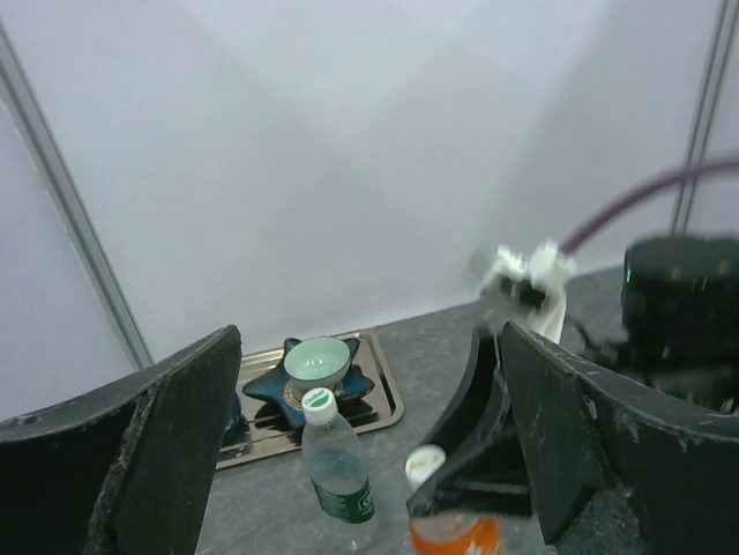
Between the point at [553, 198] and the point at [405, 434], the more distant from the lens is the point at [553, 198].
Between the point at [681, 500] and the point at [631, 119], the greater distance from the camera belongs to the point at [631, 119].
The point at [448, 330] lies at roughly 890 millimetres from the camera.
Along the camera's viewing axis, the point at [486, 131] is 836 millimetres out.
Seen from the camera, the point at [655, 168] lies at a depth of 974 millimetres.
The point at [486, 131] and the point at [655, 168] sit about 427 millimetres from each other.
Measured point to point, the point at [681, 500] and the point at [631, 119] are 1029 millimetres apart.
